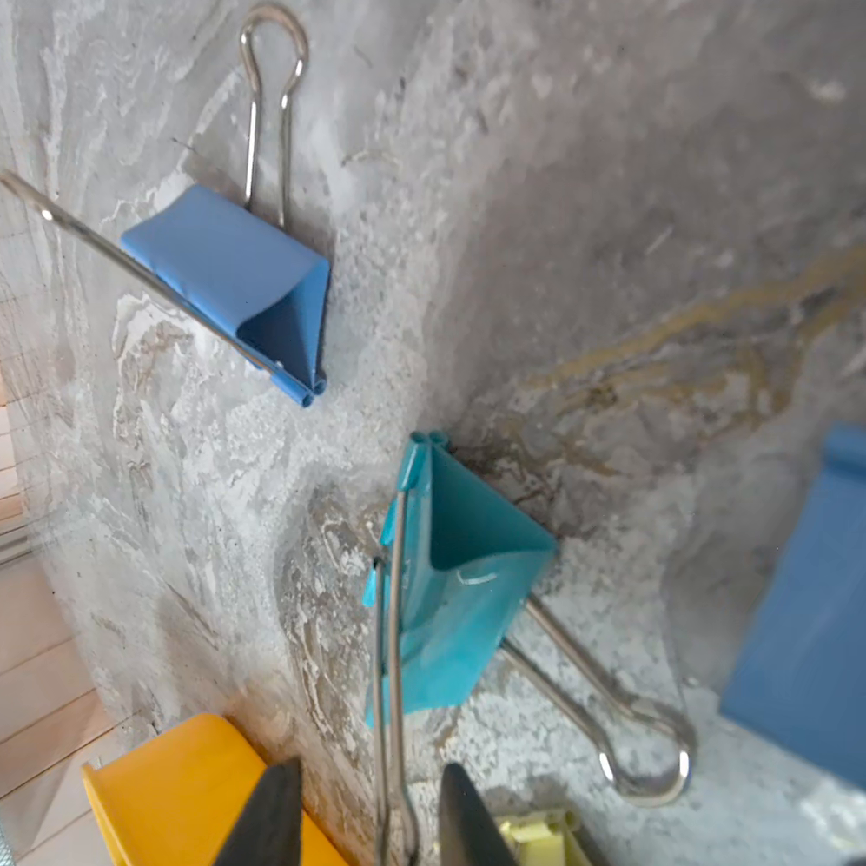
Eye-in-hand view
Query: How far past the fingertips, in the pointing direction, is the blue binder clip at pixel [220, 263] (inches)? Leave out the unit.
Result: 2.7
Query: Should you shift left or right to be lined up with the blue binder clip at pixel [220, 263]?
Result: left
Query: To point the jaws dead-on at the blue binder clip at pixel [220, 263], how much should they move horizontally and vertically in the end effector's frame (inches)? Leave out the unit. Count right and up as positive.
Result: [-1.3, 2.6]
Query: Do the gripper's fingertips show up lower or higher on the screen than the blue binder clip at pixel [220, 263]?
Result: lower
